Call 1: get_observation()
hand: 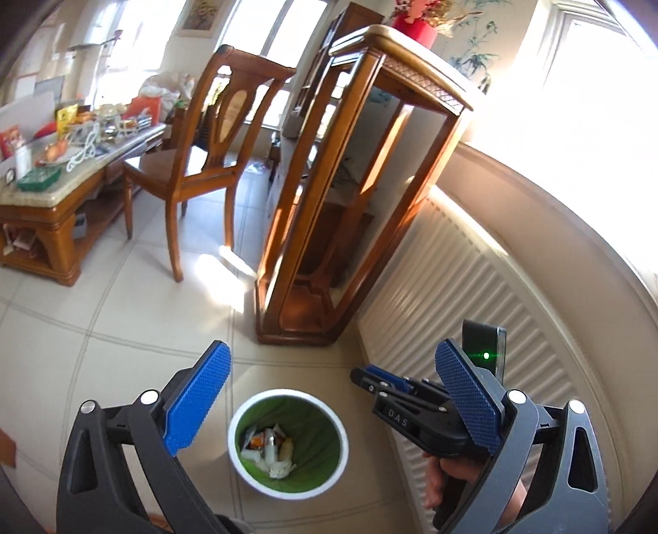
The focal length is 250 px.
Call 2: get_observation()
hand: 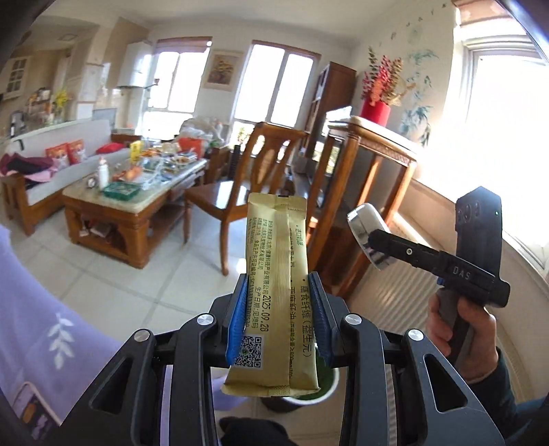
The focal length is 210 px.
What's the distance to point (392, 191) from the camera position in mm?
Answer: 857 millimetres
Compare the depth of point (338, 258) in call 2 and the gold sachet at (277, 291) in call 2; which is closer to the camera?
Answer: The gold sachet at (277, 291) in call 2
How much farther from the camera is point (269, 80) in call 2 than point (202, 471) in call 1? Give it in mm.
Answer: 2231 millimetres
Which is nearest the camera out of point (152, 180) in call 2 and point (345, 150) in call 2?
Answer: Point (345, 150) in call 2
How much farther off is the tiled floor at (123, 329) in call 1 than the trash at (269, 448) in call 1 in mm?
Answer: 127 millimetres
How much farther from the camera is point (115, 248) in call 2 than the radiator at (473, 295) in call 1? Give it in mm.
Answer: 568 millimetres
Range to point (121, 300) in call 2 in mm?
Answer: 893 millimetres
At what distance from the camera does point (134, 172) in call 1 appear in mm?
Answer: 744 millimetres
